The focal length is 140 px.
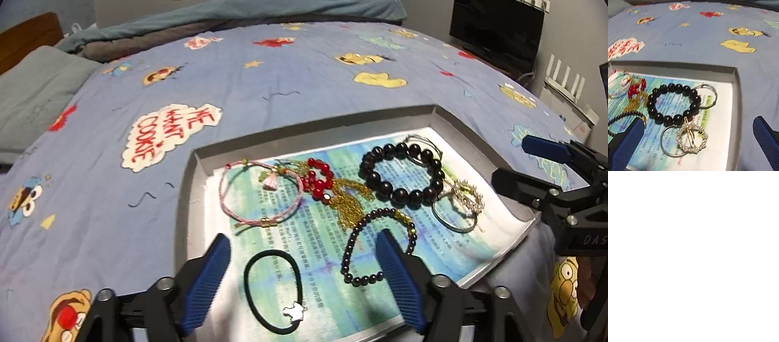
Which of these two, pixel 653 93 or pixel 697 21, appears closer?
pixel 653 93

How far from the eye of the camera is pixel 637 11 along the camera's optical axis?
77.1cm

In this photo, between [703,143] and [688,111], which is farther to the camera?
[688,111]

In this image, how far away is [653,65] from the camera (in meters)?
0.260

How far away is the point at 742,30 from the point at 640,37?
0.378 meters

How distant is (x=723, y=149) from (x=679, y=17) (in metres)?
0.619

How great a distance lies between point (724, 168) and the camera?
0.133 meters

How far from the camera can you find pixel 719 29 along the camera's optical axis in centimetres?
45.3

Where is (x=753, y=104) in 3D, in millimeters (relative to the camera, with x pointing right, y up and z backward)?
(95, -31, -200)

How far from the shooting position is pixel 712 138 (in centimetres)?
16.6

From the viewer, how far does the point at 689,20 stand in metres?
0.557

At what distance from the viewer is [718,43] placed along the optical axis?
1.214 ft

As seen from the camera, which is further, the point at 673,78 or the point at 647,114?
the point at 673,78

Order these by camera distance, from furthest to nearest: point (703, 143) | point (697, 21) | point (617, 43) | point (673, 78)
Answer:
point (697, 21) → point (617, 43) → point (673, 78) → point (703, 143)

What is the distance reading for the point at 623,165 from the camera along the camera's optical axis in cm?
6.9

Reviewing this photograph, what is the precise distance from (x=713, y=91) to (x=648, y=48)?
0.824ft

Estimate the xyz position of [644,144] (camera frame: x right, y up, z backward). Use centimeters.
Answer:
(-6.7, -8.0, -16.4)

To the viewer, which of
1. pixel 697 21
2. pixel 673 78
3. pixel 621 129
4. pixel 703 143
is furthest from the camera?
pixel 697 21

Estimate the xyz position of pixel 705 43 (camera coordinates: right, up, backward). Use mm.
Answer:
(34, 117, -370)

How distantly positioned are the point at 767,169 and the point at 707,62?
0.794 feet

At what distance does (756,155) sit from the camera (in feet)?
0.456

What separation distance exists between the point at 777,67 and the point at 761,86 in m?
0.091

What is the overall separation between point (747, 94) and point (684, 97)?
4.24 inches
